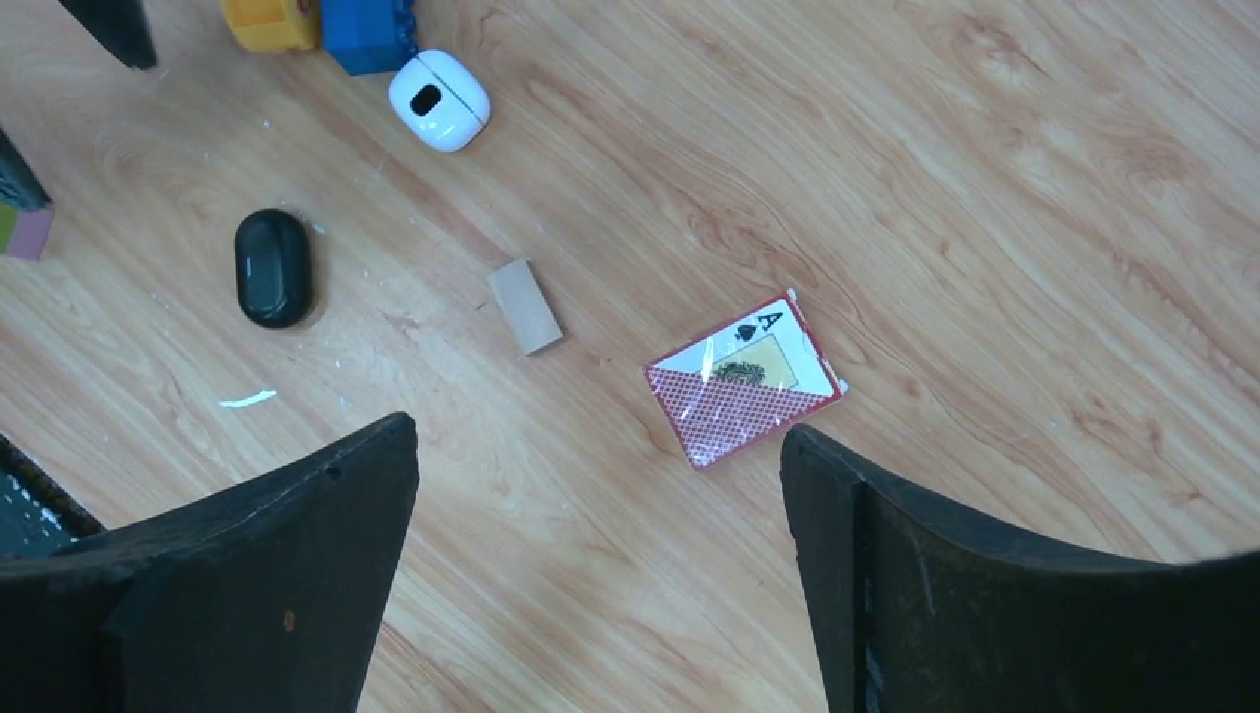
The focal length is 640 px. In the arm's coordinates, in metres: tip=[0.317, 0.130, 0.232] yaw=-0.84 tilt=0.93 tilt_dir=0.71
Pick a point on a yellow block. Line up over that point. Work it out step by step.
Yellow block: pixel (274, 30)
Where the gripper would land: (609, 406)
Gap right in the image ≈ -0.174 m
Gap up in the image ≈ 0.197 m
Image right, in the arm's axes = (cos(yaw), sin(yaw)) = (cos(-0.84), sin(-0.84)) = (0.667, -0.745)
Image up, in the arm's axes = (-sin(yaw), cos(yaw)) = (0.745, 0.667)
Move = gap right · image right + gap up · image up = -0.174 · (0.667, -0.745) + 0.197 · (0.745, 0.667) = (0.031, 0.261) m
Target = tip + move = (0.317, 0.130) + (0.031, 0.261) = (0.348, 0.391) m
Distance to move = √(0.031² + 0.261²) = 0.263 m
Lined up before the move (within 0.02 m)? 0.263 ≥ 0.02, so no
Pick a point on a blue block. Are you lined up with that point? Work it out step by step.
Blue block: pixel (378, 37)
Where the gripper would land: (609, 406)
Gap right in the image ≈ -0.123 m
Gap up in the image ≈ 0.199 m
Image right, in the arm's axes = (cos(yaw), sin(yaw)) = (cos(-0.84), sin(-0.84)) = (0.667, -0.745)
Image up, in the arm's axes = (-sin(yaw), cos(yaw)) = (0.745, 0.667)
Move = gap right · image right + gap up · image up = -0.123 · (0.667, -0.745) + 0.199 · (0.745, 0.667) = (0.066, 0.224) m
Target = tip + move = (0.317, 0.130) + (0.066, 0.224) = (0.383, 0.354) m
Distance to move = √(0.066² + 0.224²) = 0.234 m
Lined up (within 0.02 m)? 0.234 ≥ 0.02, so no
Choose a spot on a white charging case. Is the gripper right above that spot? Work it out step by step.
White charging case: pixel (439, 100)
Where the gripper would land: (609, 406)
Gap right in the image ≈ -0.094 m
Gap up in the image ≈ 0.170 m
Image right, in the arm's axes = (cos(yaw), sin(yaw)) = (cos(-0.84), sin(-0.84)) = (0.667, -0.745)
Image up, in the arm's axes = (-sin(yaw), cos(yaw)) = (0.745, 0.667)
Move = gap right · image right + gap up · image up = -0.094 · (0.667, -0.745) + 0.170 · (0.745, 0.667) = (0.064, 0.183) m
Target = tip + move = (0.317, 0.130) + (0.064, 0.183) = (0.381, 0.313) m
Distance to move = √(0.064² + 0.183²) = 0.194 m
Lined up (within 0.02 m)? 0.194 ≥ 0.02, so no
